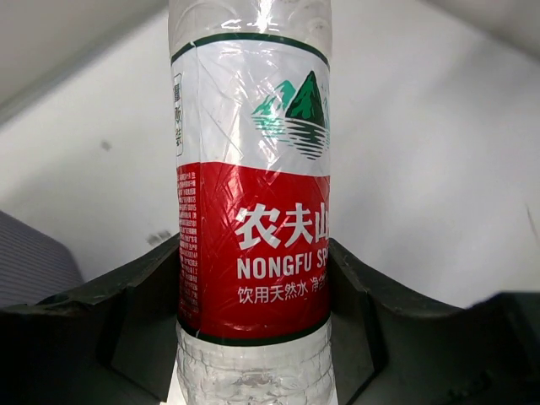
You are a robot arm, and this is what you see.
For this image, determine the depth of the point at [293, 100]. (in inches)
That's 3.8 inches.
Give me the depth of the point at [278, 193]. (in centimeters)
9.6 centimeters or so.
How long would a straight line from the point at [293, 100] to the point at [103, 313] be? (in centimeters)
Roughly 7.4 centimeters in a straight line.
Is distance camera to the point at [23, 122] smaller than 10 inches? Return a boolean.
False
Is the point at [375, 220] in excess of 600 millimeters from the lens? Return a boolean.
False
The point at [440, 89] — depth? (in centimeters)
47.3 centimeters, roughly.
